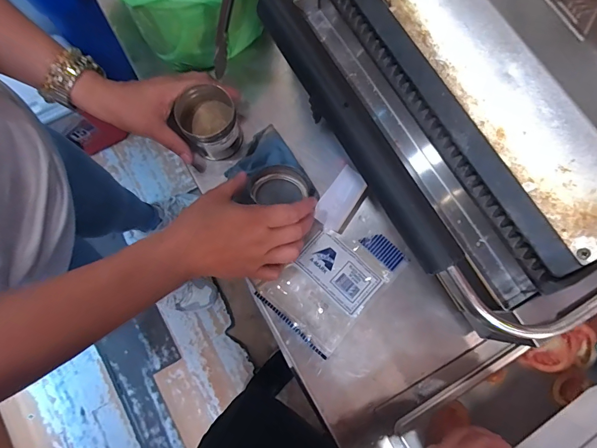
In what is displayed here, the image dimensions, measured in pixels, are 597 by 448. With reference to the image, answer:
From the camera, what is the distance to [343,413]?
423mm

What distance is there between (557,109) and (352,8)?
19.9 cm

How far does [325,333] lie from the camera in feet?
1.406

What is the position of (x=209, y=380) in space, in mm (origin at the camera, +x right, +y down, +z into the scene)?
(-280, 492, 1201)

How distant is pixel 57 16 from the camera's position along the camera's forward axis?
3.420ft

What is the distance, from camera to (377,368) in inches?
16.82

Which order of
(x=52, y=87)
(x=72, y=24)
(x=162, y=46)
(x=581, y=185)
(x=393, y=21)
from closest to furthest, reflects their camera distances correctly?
(x=581, y=185), (x=393, y=21), (x=52, y=87), (x=162, y=46), (x=72, y=24)

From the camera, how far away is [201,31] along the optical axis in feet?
1.469

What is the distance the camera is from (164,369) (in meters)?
1.216

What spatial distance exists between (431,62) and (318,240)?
217mm

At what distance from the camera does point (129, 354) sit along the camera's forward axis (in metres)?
1.228

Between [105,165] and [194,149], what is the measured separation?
1068 millimetres

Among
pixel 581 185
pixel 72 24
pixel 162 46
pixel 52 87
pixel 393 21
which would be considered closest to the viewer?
pixel 581 185

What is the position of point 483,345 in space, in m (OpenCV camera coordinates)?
(0.208, 0.136, 0.428)

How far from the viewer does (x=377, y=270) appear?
44.1cm

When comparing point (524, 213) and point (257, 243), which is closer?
point (524, 213)

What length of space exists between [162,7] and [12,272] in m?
0.301

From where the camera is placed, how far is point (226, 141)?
444mm

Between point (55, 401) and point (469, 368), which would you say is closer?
point (469, 368)

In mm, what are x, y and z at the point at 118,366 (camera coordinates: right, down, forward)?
(-578, 457, 1222)

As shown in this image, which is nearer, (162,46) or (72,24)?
(162,46)

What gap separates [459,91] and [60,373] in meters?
1.365

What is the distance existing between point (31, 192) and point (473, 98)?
43.1cm
